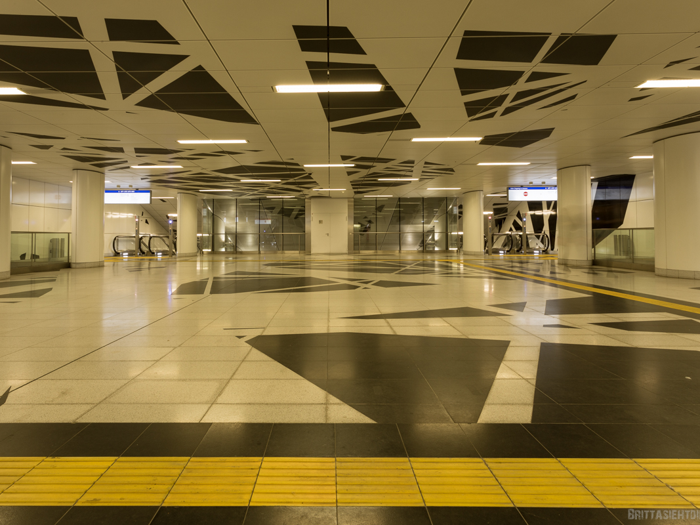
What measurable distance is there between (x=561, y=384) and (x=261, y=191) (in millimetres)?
24974

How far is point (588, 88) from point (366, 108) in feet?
15.8

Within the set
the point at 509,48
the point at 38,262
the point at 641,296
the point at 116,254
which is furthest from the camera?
the point at 116,254

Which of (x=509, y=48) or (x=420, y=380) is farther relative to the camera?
(x=509, y=48)

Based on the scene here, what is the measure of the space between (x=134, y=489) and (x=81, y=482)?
0.33 meters

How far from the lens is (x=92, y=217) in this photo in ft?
57.9

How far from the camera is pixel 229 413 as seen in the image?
2937 mm

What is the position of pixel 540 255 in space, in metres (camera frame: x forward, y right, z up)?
(28.03, 14.11, 0.51)

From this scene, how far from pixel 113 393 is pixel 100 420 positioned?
55 cm

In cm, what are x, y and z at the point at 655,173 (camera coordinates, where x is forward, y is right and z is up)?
(1293, 1045, 304)

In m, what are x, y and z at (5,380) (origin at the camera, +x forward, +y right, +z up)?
(3.63, -3.25, -1.11)

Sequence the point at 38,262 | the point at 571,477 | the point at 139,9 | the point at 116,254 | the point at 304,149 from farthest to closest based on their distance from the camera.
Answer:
the point at 116,254 > the point at 38,262 > the point at 304,149 > the point at 139,9 > the point at 571,477

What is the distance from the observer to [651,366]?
13.0 ft

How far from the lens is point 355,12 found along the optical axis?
5.32m

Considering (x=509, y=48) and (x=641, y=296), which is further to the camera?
(x=641, y=296)

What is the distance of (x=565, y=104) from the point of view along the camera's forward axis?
9.08m

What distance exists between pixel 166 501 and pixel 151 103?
921cm

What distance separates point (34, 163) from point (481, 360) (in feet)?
64.5

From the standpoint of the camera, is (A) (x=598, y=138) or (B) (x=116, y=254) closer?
(A) (x=598, y=138)

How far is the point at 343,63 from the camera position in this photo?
690 cm

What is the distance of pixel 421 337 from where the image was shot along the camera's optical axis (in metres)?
5.19

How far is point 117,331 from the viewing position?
5.54 metres

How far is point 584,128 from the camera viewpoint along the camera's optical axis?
37.1ft
